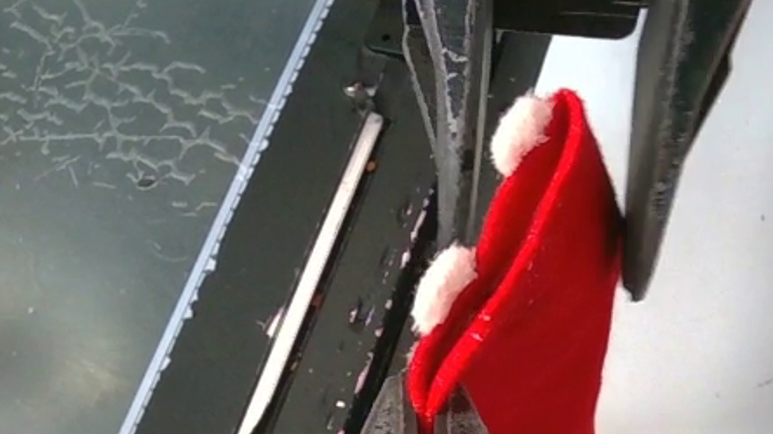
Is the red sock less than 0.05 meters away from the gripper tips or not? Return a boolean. true
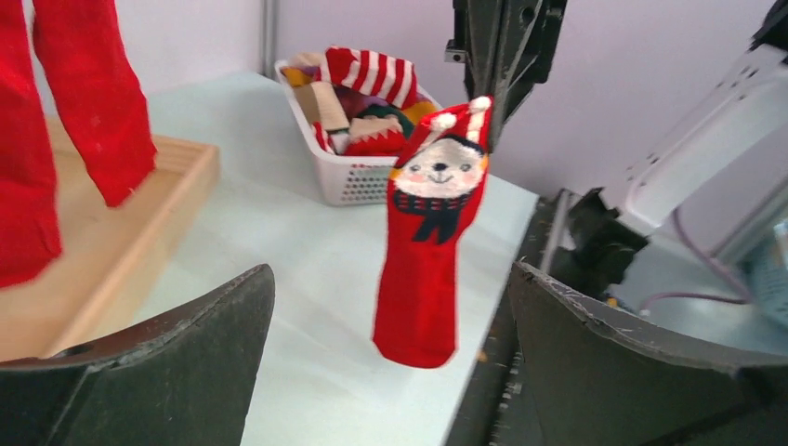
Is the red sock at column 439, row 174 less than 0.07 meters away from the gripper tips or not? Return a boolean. false
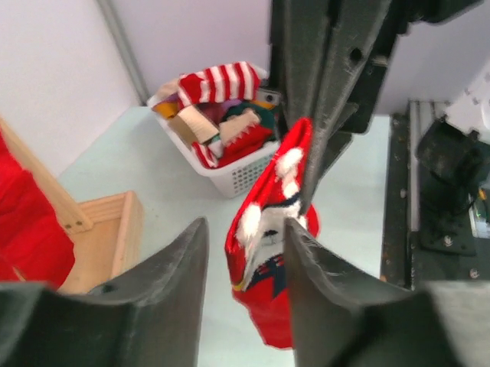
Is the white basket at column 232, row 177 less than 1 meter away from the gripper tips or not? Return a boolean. true
